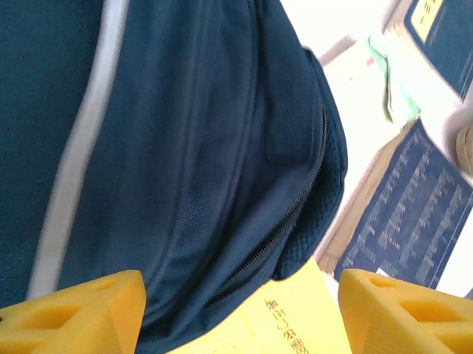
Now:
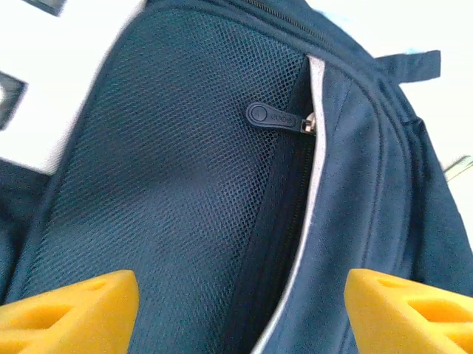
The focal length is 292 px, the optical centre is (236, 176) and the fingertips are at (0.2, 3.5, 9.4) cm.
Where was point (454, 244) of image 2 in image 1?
[290, 57]
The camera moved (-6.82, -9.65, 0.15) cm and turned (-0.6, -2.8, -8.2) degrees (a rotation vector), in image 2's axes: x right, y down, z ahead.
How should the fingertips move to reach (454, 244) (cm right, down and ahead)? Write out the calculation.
Match in image 1: (290, 57)
Lens distortion: small
Corrected for the turn = (290, 57) rotated by (0.6, 2.8, 8.2) degrees = (322, 62)
Parallax in y = 62 - 244 = -182 px
Pixels from centre = 62 - 176 = -114 px
Depth = (focal length · move down - pixels from centre · move ahead) / parallax = (292 · (-9.65) - (-114) · 0.15) / (-182) = (-2817.8 - (-17.1)) / (-182) = -2800.7 / (-182) = 15.4 cm
Right of the camera ≈ 11.7 cm
Down from the camera ≈ 3.6 cm
Offset = (right, down, depth) - fingertips = (11.7, 3.6, 15.4) - (0.2, 3.5, 9.4) = (11.5, 0.1, 6.0) cm
Is that point where the fingertips would close? no
